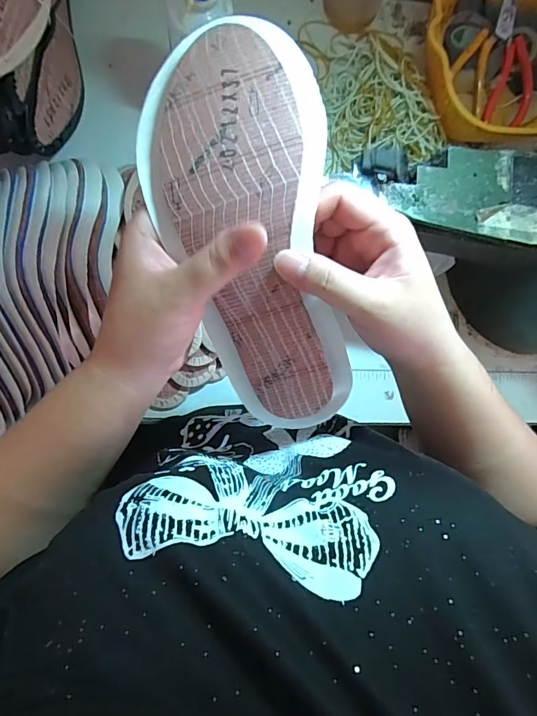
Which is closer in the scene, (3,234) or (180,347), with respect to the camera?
(180,347)

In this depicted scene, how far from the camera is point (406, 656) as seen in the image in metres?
0.16

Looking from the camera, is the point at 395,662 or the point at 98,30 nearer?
the point at 395,662

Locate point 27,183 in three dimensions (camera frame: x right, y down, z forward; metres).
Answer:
(-0.234, -0.170, 0.409)

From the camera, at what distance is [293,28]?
494 millimetres

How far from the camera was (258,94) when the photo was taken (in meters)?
0.22

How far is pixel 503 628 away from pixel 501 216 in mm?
286

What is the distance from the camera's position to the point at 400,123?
471 millimetres

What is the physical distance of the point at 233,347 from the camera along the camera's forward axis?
10.50 inches

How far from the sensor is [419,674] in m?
0.16

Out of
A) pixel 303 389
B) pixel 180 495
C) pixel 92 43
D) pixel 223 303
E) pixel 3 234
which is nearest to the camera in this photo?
pixel 180 495

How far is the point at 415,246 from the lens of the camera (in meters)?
0.24

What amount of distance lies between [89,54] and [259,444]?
0.48 meters

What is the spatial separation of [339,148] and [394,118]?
0.218ft

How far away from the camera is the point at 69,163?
1.430 feet

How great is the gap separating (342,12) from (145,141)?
1.366ft

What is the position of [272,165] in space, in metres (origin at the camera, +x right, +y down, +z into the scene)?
(0.002, -0.099, 0.216)

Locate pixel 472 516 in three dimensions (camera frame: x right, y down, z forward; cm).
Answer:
(9.9, 7.7, 20.4)

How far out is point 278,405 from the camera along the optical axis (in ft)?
0.93

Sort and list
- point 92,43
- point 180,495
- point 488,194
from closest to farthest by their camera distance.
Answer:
point 180,495 < point 488,194 < point 92,43

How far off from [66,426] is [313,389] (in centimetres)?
15.3
